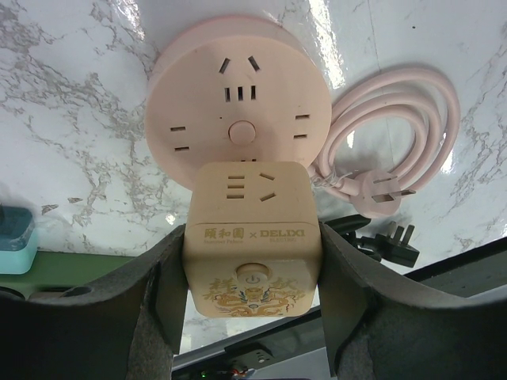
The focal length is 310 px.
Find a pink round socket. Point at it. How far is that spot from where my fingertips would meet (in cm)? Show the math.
Where the fingertips would meet: pixel (254, 230), depth ≈ 14.9 cm
Pink round socket: pixel (242, 131), depth ≈ 16.5 cm
Forward = object depth - fingertip depth = 16.5 - 14.9 = 1.6 cm
Right of the fingertips ≈ -0.7 cm
Down from the fingertips ≈ -5.0 cm
Straight-line distance = sqrt(forward^2 + right^2 + down^2) = sqrt(1.6^2 + (-0.7)^2 + (-5.0)^2) = 5.3 cm
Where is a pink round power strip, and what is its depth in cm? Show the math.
Pixel: (238, 93)
Edges: (146, 114), (323, 80)
Size in pixels = sqrt((323 - 146)^2 + (114 - 80)^2) = 180 px
Real size ≈ 8.9 cm
Depth = focal length * real size / size in pixels = 310 * 8.9 / 180 = 15.3 cm
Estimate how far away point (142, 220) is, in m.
0.241
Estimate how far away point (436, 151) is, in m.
0.243
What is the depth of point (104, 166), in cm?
20.1
